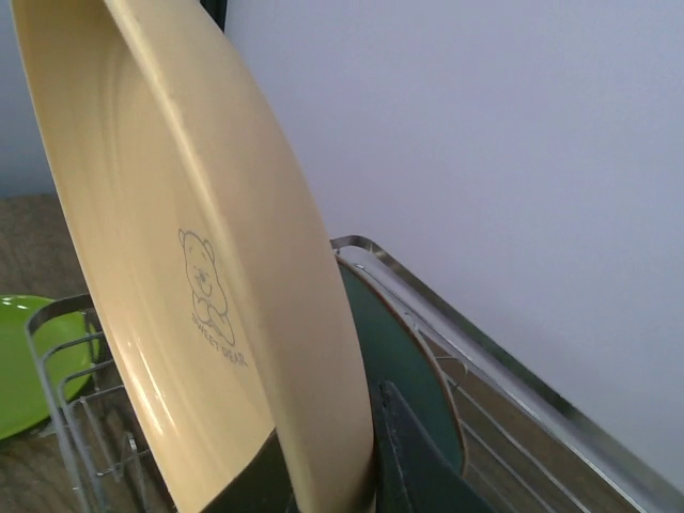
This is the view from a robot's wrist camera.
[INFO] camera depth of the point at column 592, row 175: 351 millimeters
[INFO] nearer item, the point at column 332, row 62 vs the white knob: not in the image
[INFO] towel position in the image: not in the image
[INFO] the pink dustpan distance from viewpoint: no pink dustpan in view
